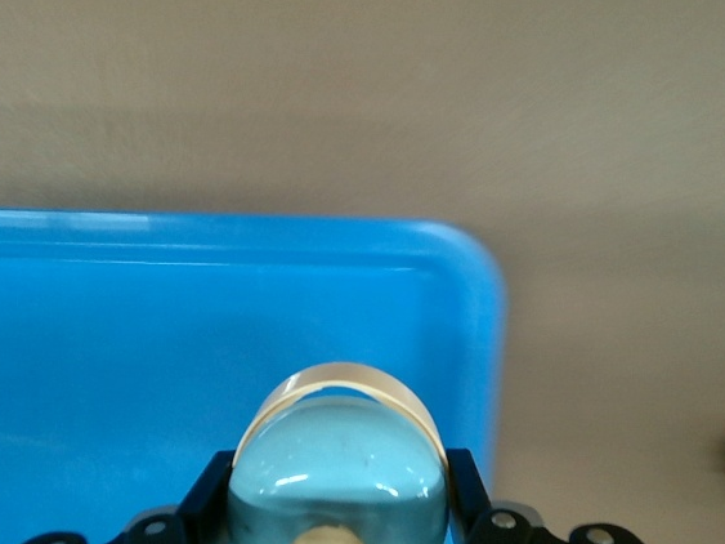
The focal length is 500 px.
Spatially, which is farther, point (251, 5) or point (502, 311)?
point (502, 311)

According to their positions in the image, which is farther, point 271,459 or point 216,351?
point 216,351

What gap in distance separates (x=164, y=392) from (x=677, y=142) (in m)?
0.264

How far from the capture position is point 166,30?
210 mm

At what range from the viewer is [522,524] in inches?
4.19

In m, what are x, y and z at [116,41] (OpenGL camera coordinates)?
(-0.102, 0.095, -0.211)

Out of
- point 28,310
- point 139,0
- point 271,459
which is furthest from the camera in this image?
point 28,310

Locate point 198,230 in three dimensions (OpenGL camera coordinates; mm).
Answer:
(-63, 16, -195)

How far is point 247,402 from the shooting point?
0.781 feet

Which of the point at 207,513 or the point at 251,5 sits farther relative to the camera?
the point at 251,5

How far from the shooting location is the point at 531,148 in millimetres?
220

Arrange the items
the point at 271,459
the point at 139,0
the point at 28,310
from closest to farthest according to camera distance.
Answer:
the point at 271,459 → the point at 139,0 → the point at 28,310

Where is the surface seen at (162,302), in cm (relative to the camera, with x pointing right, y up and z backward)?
(-9.1, -1.4, -22.9)

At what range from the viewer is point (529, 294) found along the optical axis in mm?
232

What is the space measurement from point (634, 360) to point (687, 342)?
0.090 feet

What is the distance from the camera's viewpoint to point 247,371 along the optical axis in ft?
0.771

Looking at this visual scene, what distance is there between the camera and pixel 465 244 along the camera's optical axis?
0.196 meters

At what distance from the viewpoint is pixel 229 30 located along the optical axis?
21.1cm

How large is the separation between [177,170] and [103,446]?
138mm

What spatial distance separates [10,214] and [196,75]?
0.301 ft

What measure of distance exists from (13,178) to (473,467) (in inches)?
8.77

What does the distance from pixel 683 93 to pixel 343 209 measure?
159 millimetres

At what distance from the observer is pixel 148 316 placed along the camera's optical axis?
0.755ft
